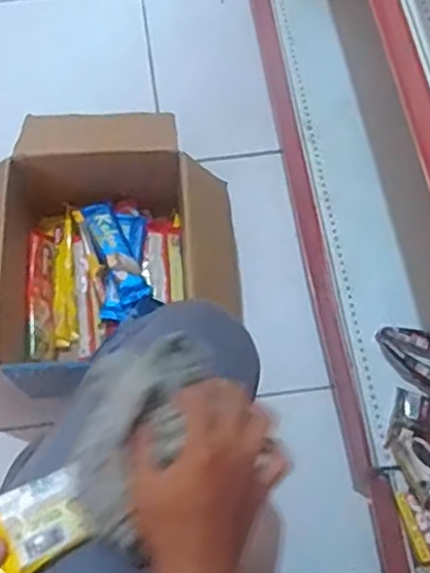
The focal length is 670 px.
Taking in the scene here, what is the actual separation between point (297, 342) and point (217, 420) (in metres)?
0.625

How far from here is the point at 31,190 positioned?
0.942 metres

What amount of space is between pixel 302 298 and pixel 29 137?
48.9cm

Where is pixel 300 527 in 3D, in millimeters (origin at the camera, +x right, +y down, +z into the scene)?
(124, 351, 1040)

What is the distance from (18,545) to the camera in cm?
44.3

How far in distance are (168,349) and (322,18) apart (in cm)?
80.1

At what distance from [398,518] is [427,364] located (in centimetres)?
19.4

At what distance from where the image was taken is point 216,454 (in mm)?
449

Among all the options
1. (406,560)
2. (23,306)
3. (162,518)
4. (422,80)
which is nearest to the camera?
(162,518)

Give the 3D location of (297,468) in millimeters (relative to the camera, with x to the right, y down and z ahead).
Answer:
(123, 272, 1057)

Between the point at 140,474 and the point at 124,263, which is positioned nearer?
the point at 140,474

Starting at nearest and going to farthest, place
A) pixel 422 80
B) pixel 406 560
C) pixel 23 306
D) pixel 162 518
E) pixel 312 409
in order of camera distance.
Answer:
1. pixel 162 518
2. pixel 422 80
3. pixel 406 560
4. pixel 23 306
5. pixel 312 409

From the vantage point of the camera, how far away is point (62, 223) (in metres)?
1.036

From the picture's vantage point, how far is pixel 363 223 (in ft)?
3.179

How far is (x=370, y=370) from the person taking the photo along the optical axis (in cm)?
91.6

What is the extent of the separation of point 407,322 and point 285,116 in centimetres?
39.3

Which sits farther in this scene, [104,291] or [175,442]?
[104,291]

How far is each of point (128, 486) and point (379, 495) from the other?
1.768ft

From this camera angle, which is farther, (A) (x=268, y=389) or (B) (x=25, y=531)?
(A) (x=268, y=389)

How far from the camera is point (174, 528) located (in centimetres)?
43.4

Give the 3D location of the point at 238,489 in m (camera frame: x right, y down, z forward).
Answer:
(0.015, 0.131, 0.457)

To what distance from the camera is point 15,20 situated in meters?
1.241

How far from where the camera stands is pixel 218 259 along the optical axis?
2.928 feet
